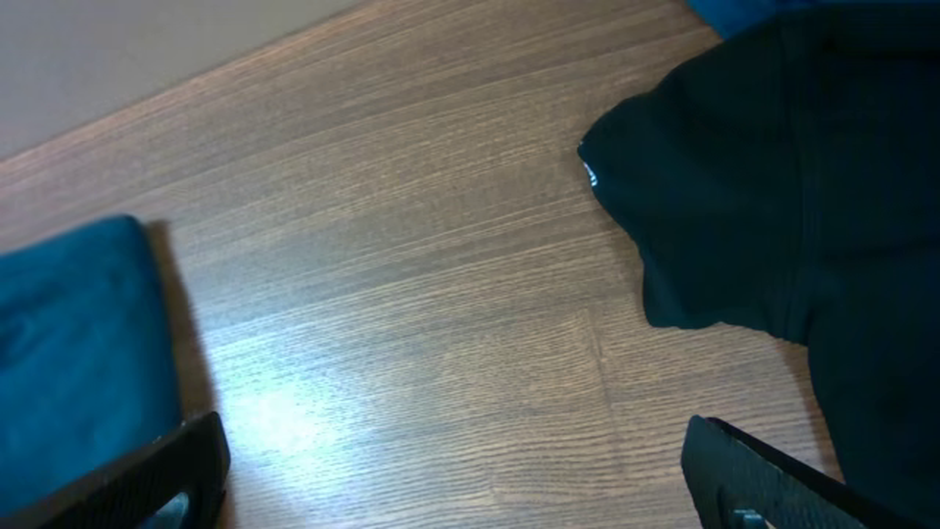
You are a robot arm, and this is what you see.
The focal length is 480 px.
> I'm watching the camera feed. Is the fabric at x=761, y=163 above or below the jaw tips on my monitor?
above
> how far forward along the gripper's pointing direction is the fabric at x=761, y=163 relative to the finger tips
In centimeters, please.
18.7
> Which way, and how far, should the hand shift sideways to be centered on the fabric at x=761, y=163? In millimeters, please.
right: 161
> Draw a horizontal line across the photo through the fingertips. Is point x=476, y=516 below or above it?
below
